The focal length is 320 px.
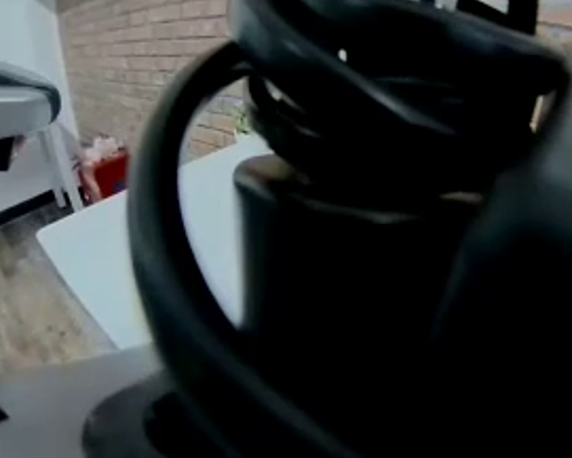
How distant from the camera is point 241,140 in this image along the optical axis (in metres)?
0.826

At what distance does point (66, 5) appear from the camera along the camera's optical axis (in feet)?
4.559

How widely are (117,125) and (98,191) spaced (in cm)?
33.9

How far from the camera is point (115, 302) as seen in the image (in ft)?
1.484

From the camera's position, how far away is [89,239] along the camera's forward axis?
22.34 inches

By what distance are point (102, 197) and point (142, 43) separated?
788 millimetres

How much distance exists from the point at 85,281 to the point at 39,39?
2.059 m

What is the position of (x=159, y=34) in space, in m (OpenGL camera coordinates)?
(-0.471, 0.662, -0.971)

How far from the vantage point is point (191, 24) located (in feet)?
2.801

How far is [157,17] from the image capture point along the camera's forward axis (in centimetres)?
94.0

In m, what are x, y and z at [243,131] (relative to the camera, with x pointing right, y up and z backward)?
(-0.114, 0.249, -0.808)

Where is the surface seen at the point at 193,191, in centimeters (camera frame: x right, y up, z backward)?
(-20.9, 8.0, -70.9)

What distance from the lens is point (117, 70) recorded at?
1266 millimetres

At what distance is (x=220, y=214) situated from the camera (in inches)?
24.75

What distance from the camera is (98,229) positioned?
59.3 cm

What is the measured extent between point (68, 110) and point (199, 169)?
1.811m
